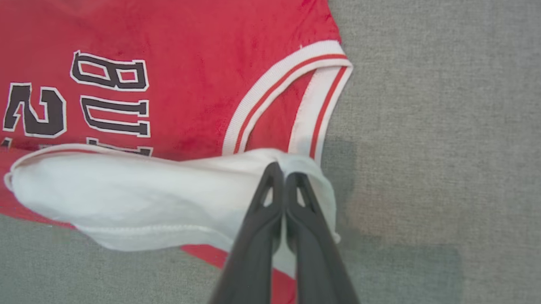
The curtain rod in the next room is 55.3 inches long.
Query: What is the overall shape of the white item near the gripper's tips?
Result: Long and narrow
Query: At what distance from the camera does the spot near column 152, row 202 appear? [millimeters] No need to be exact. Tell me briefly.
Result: About 113 mm.
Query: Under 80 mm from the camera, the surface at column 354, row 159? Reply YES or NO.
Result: NO
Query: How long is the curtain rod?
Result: The curtain rod is 55.3 inches long.
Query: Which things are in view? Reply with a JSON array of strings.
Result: ["red jersey", "white cloth item", "grey fabric surface", "dark gripper fingers"]
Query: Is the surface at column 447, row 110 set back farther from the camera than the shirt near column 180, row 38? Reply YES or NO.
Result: NO
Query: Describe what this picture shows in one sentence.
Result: A dark two-fingered gripper reaches over a white cloth item lying partly on a red sports jersey, on a grey fabric surface.
